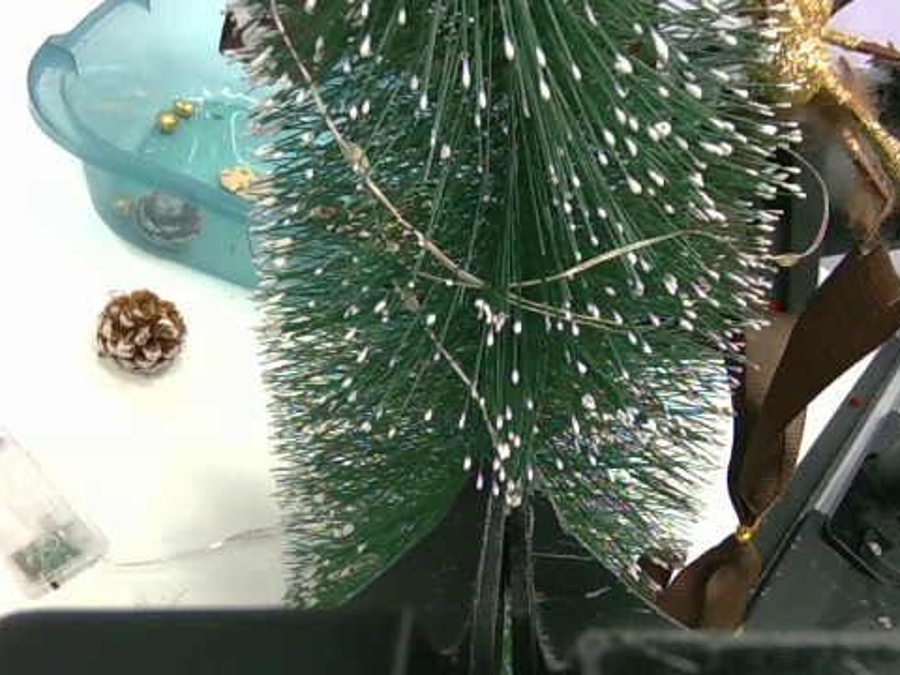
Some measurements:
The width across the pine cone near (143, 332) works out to 4.1 centimetres.
